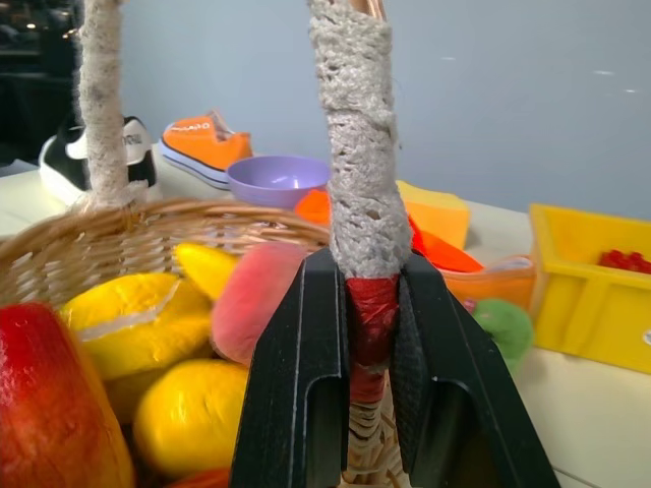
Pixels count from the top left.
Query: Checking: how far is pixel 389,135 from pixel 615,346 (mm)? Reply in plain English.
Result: distance from pixel 389,135 to pixel 615,346 is roughly 305 millimeters
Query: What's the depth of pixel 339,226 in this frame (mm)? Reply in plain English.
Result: The distance from the camera to pixel 339,226 comes out to 78 millimeters.
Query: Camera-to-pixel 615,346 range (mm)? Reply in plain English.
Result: Seen from the camera, pixel 615,346 lies at a depth of 285 millimeters.
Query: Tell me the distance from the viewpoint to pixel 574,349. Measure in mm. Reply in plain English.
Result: From where the picture was taken, pixel 574,349 is about 294 millimeters away.
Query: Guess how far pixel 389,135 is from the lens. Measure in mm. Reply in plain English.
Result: From where the picture was taken, pixel 389,135 is about 76 millimeters away.
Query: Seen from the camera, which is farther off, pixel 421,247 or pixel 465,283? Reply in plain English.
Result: Comparing how far pixel 421,247 and pixel 465,283 are from the camera, the farther is pixel 421,247.
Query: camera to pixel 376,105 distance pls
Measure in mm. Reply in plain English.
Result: Pixel 376,105 sits 74 millimeters from the camera.
